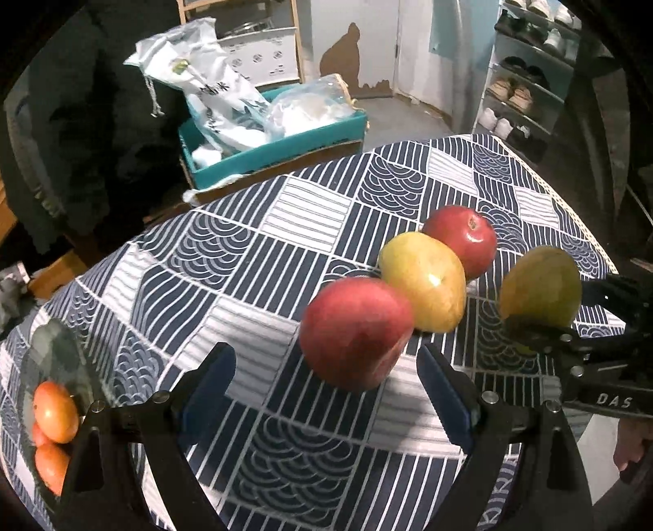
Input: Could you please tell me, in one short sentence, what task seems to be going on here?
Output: Fruit on a table seems to be getting picked up and moved, perhaps to or from the dish on the left.
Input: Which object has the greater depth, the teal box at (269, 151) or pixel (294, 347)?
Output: The teal box at (269, 151).
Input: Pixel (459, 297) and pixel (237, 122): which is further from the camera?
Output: Pixel (237, 122).
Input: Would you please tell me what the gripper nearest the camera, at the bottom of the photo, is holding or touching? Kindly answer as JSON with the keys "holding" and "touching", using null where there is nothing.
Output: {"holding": null, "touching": null}
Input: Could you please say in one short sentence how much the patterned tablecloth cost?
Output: I'm sorry, but the photo doesn't show what the tablecloth cost, so I can't tell.
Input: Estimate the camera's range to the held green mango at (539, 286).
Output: 11 cm.
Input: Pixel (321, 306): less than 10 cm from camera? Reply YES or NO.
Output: NO.
